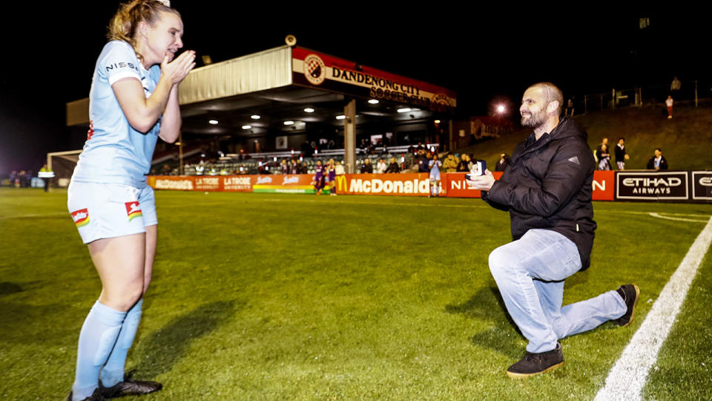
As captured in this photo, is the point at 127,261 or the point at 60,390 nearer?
the point at 127,261

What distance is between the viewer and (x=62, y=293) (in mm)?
4266

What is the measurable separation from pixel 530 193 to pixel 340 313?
1.93m

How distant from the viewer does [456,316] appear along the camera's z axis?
11.1ft

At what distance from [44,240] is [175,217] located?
3.71m

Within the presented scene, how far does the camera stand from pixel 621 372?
93.7 inches

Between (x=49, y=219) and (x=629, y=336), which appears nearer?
(x=629, y=336)

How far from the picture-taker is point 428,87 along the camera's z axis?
100.0 ft

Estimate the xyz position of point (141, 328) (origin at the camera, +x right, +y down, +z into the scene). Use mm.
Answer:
(-1724, 1027, 3219)

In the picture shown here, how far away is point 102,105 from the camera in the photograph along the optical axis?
1898 millimetres

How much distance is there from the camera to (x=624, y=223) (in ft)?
28.0

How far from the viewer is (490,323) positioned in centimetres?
324

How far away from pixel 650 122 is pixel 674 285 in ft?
111

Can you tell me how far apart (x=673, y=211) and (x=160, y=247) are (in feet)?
41.7

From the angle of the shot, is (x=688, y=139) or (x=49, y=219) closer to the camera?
(x=49, y=219)

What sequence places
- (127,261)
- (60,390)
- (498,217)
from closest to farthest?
(127,261) < (60,390) < (498,217)

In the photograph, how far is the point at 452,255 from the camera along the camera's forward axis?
19.2ft

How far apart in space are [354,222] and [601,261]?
5.34 meters

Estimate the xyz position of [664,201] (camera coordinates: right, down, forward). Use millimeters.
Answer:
(10728, 39, 13922)

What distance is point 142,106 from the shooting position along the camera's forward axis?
181 cm

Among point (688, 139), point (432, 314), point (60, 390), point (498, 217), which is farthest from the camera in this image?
point (688, 139)

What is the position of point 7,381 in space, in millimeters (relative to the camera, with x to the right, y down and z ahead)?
(-2083, 1078, 2393)

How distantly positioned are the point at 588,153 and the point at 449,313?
5.70 ft
